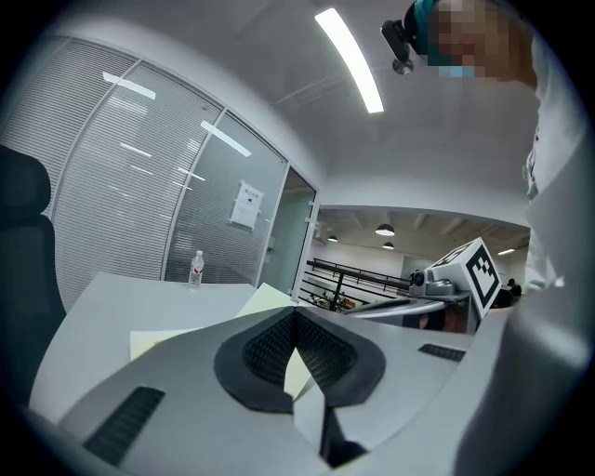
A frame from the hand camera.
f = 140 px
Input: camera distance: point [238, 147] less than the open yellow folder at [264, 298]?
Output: no
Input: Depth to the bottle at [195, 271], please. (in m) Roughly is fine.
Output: 0.6
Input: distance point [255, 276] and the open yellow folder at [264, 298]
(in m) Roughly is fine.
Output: 1.3
